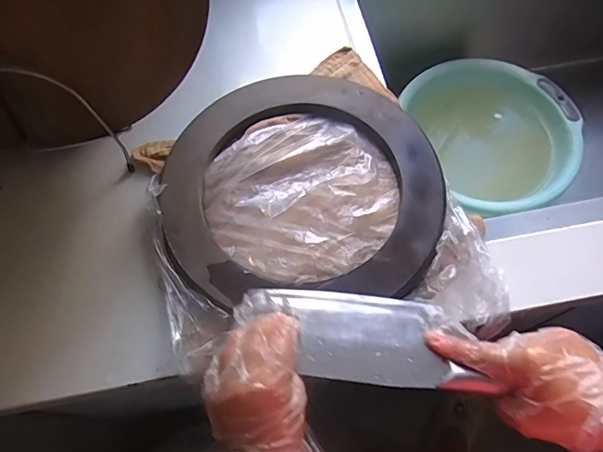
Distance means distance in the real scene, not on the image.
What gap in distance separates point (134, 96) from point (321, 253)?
9.11 inches

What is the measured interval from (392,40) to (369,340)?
72.2 centimetres

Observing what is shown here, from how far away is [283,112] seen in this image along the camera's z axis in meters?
0.504

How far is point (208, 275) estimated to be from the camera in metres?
0.420

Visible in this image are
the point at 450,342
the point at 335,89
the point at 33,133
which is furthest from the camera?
the point at 335,89

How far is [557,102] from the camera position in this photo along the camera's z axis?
0.679 meters

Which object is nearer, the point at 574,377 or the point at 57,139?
the point at 574,377

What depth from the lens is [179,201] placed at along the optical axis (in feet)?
1.484

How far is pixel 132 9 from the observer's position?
1.179 ft

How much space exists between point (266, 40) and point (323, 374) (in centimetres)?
56.3

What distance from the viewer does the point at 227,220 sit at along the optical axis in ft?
1.507

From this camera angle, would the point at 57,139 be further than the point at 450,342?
Yes

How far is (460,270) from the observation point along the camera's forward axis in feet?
1.403

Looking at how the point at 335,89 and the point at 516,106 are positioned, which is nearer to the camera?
the point at 335,89

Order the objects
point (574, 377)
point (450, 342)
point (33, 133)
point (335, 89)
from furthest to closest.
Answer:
point (335, 89) → point (33, 133) → point (450, 342) → point (574, 377)

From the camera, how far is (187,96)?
0.763 metres

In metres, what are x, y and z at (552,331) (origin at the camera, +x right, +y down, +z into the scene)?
(0.199, 0.084, 0.363)

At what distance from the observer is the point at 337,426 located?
113.9 cm

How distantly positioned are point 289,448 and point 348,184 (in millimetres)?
250

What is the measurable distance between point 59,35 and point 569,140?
2.108ft

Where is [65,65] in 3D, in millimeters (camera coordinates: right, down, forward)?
(-203, -138, 389)

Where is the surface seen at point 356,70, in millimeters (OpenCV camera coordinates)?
(66, -185, 541)
